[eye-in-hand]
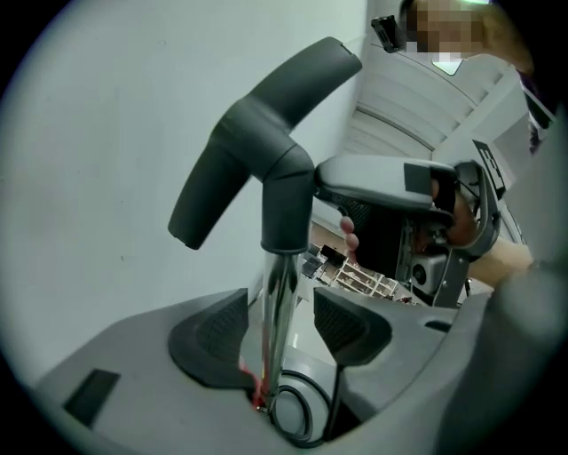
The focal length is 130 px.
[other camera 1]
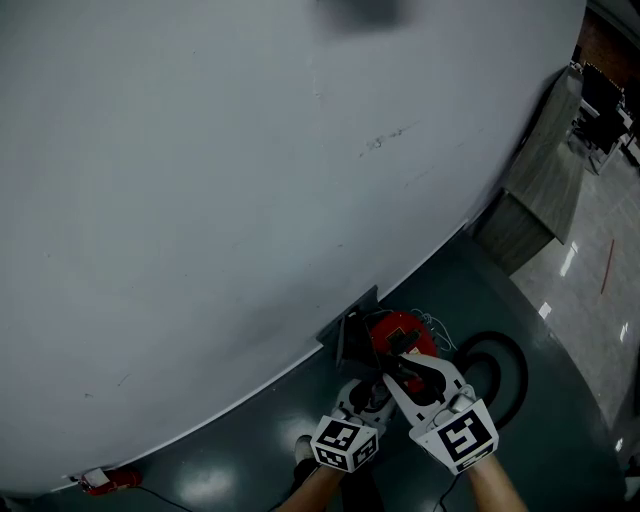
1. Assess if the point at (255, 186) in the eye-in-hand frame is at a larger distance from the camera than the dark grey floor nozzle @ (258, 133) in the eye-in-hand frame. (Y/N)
Y.
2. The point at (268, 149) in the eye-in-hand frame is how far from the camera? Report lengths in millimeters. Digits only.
80
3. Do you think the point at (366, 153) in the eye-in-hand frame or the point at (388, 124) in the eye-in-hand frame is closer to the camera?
point at (388, 124) in the eye-in-hand frame
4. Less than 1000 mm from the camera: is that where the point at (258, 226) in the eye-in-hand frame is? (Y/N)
Y.
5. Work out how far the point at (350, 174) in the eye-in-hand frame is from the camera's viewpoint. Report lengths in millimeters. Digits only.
73
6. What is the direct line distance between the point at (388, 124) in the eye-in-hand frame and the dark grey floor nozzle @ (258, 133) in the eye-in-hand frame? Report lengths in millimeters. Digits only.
1966
